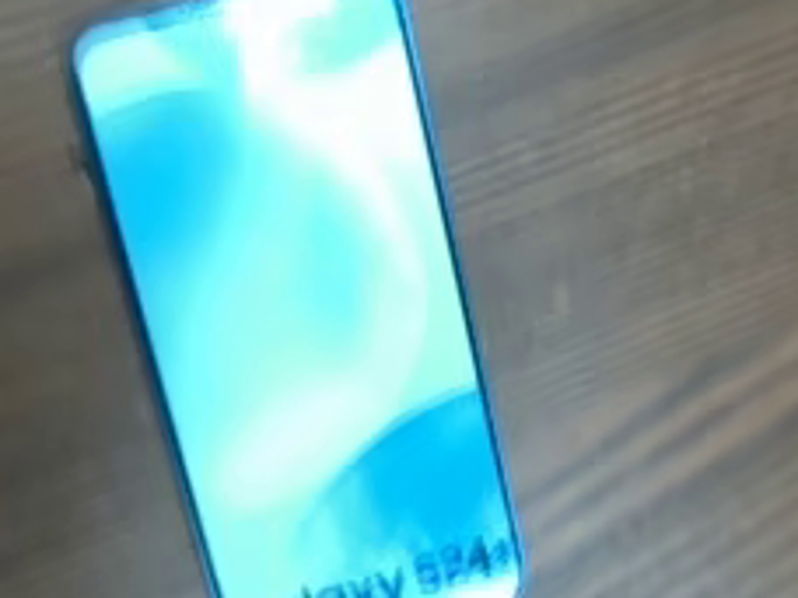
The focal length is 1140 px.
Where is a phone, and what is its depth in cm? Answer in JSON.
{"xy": [250, 85], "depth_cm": 25.2}
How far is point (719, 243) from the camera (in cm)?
28.5
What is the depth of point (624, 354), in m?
0.29
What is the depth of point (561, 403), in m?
0.28
